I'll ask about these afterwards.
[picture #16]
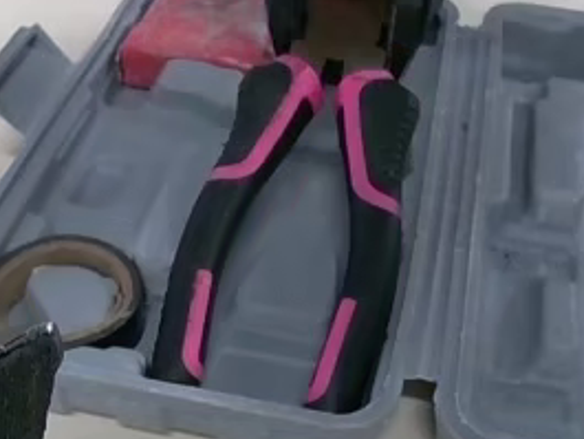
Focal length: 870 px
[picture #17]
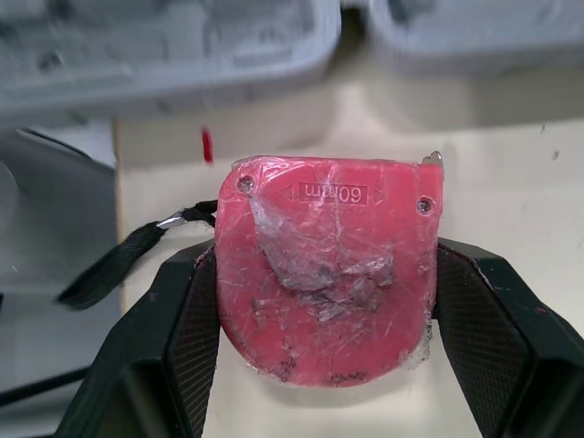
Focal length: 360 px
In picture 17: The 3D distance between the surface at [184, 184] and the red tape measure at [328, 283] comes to 53 millimetres.
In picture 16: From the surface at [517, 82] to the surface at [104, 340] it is 173 millimetres.
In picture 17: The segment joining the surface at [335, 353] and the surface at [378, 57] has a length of 84 millimetres.
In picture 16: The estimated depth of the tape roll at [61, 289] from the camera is 229 millimetres.
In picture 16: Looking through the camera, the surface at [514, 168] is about 272 millimetres away.
